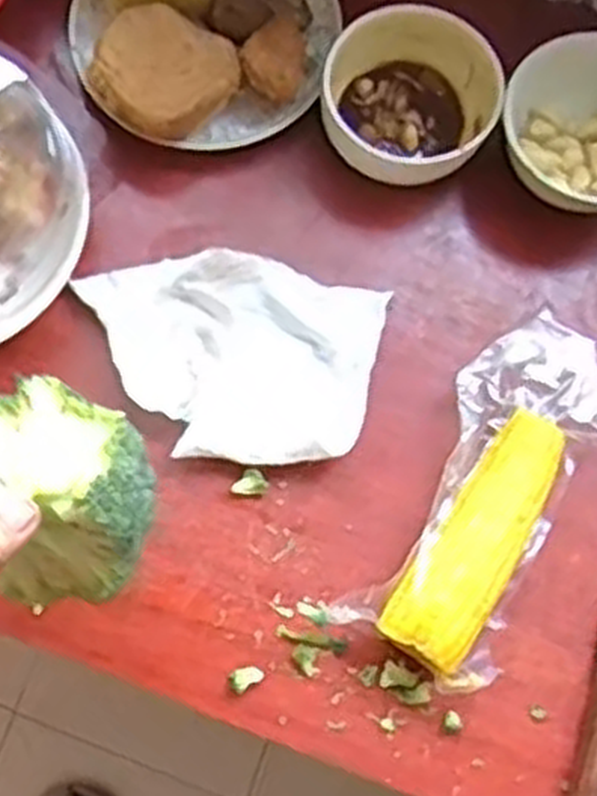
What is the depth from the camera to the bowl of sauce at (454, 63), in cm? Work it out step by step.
Edge pixels: (320, 93), (505, 93)
Physical size parallel to the image plane: about 11.3 cm
Apparent size = 505 - 320 = 185 px
Focal length: about 1050 px
Depth = focal length * physical size / apparent size = 1050 * 11.3 / 185 = 64.1 cm
